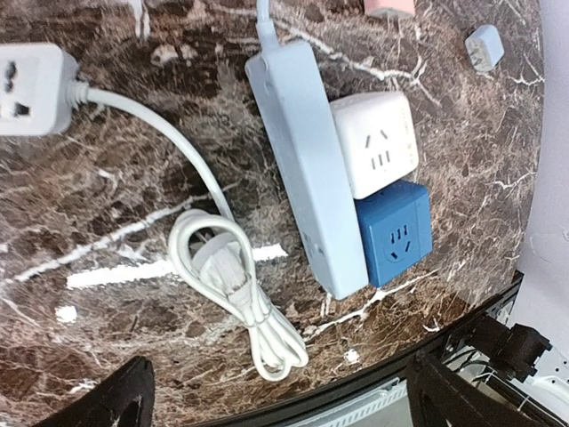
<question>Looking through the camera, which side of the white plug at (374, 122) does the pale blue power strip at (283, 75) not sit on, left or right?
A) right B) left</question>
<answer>A</answer>
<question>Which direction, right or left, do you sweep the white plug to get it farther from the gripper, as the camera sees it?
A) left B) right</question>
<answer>B</answer>
